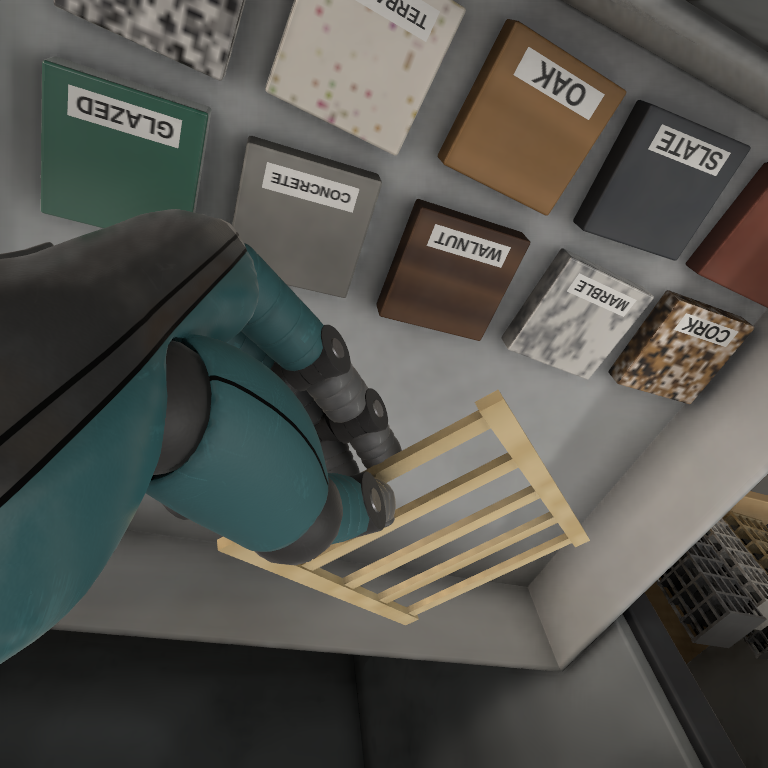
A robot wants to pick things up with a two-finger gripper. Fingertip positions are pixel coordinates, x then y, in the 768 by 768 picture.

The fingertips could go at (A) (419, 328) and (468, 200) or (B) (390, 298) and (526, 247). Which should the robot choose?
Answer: A

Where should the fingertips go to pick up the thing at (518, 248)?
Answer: [[378, 250], [512, 288]]

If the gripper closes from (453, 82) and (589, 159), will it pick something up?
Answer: Yes

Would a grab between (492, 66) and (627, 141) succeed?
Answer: No

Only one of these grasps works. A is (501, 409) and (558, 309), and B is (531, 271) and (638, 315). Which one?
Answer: B

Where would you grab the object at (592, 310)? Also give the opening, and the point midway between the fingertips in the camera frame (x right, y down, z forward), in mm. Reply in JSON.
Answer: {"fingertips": [[546, 369], [613, 254]], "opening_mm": 89, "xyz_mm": [128, -45, 373]}

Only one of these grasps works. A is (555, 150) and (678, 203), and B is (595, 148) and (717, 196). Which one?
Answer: B

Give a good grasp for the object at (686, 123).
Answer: [[631, 256], [729, 118]]

